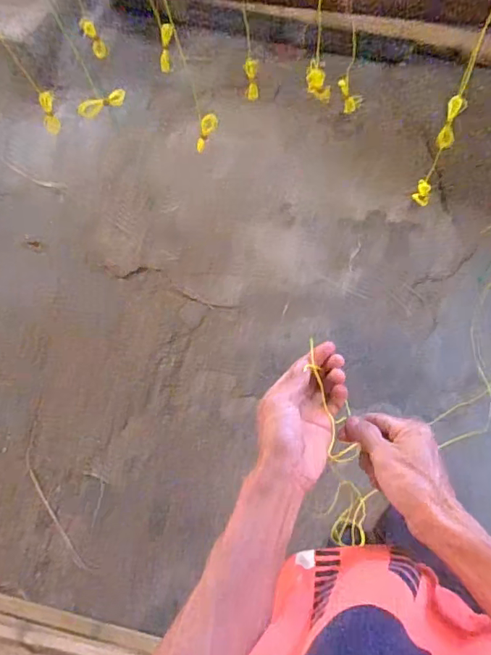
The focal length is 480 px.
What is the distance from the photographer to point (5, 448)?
51.93 inches

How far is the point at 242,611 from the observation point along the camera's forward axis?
32.9cm

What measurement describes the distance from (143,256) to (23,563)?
87.0 cm

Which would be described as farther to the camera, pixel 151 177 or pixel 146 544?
pixel 151 177

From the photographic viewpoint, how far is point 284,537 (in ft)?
1.188

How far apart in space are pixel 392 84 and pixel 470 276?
56.7 centimetres

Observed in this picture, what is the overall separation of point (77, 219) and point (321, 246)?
75.3 cm

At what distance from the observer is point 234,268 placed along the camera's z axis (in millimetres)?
1415

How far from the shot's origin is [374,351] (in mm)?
1312

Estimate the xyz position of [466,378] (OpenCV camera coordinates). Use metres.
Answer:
(0.545, 0.126, 1.188)

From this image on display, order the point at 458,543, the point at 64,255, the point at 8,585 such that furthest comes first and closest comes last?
the point at 64,255 > the point at 8,585 > the point at 458,543

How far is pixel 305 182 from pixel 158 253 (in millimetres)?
479

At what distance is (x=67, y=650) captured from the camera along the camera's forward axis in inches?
42.10

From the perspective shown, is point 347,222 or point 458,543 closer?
point 458,543

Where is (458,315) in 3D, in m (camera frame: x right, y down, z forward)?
(0.547, -0.031, 1.236)

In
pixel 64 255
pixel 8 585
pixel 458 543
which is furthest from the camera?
pixel 64 255

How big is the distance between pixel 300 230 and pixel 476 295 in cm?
49.8

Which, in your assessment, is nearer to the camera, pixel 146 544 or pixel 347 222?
pixel 146 544

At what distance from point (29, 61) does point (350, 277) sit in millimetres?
1128

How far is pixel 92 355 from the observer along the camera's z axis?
1343mm

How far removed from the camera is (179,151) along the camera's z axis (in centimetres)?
145.2

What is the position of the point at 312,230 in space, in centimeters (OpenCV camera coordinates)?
(19.2, -27.7, 137.9)

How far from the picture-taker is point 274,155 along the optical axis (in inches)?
55.97
